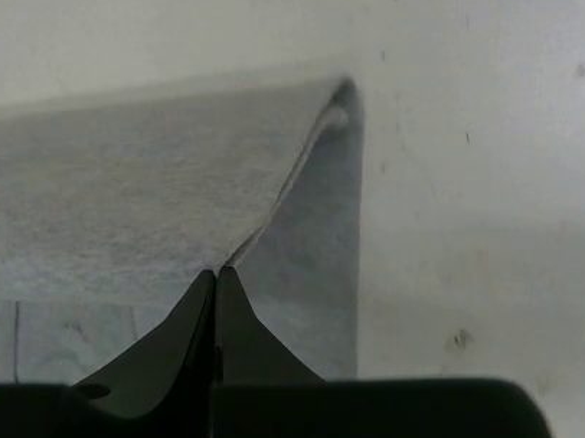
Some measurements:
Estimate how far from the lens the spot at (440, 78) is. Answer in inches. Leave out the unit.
9.1
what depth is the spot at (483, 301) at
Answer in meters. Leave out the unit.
0.231
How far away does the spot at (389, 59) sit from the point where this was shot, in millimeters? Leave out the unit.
241
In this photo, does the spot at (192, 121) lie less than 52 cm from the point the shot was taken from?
Yep.
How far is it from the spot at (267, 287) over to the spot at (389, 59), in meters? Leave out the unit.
0.118
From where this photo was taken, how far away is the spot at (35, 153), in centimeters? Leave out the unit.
30.4
